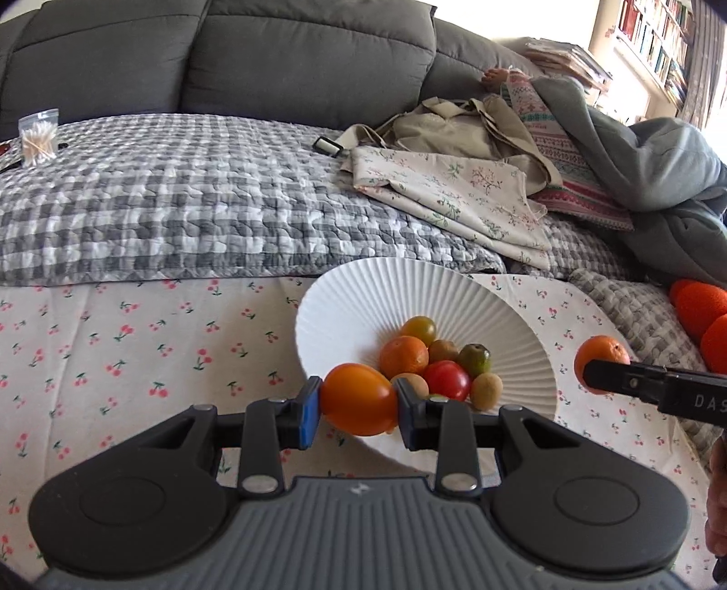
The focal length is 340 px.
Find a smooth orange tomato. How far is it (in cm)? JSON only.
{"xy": [359, 402], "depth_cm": 13.1}
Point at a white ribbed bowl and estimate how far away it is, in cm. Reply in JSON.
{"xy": [359, 304], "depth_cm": 28.3}
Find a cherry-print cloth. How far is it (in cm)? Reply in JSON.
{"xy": [97, 363], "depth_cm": 19.8}
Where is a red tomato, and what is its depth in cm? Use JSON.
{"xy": [445, 377], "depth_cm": 23.2}
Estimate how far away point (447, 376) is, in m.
0.23
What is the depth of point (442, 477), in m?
0.06
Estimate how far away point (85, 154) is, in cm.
32.4
